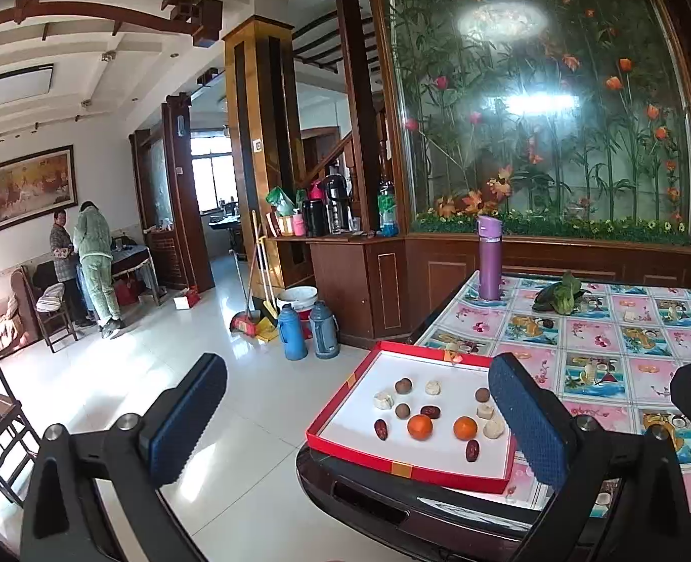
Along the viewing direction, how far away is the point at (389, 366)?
about 55 centimetres
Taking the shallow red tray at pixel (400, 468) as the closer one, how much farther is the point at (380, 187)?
about 144 centimetres
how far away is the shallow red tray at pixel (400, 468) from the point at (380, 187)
about 164 centimetres
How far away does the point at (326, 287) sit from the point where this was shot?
about 205 centimetres
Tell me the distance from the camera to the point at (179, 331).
about 260 centimetres
